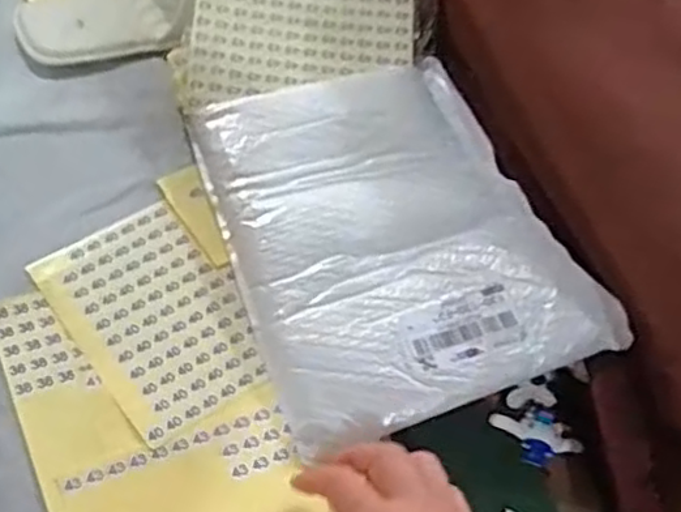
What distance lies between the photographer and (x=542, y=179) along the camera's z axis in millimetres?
565

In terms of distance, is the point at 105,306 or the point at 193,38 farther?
the point at 193,38

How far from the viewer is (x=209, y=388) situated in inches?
18.82

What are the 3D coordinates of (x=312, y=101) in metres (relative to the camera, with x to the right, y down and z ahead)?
(-0.025, -0.111, 0.597)

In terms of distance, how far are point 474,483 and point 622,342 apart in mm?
259

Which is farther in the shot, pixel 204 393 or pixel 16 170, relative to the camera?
pixel 16 170

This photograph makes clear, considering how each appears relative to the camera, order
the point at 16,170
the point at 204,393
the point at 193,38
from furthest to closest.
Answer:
the point at 193,38, the point at 16,170, the point at 204,393

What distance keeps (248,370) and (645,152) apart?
0.29 meters

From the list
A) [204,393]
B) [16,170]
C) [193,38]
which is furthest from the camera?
[193,38]

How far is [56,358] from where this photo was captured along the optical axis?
1.515 ft

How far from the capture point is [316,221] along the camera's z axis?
541 mm

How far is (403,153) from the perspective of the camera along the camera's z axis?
0.59 m

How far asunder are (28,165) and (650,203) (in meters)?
0.41

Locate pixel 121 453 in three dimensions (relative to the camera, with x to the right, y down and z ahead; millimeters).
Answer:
(-130, 118, 436)

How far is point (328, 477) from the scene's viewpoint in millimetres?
407

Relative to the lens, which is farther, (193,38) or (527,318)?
(193,38)

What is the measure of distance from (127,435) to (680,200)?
14.68 inches

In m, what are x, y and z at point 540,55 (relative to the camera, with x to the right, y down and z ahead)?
(0.129, -0.133, 0.602)

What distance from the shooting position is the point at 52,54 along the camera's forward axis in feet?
1.95

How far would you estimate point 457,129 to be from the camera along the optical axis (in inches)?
24.06

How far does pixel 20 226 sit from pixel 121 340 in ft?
0.37

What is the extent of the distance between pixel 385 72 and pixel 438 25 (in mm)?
56

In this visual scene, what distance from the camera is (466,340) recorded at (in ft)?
1.64
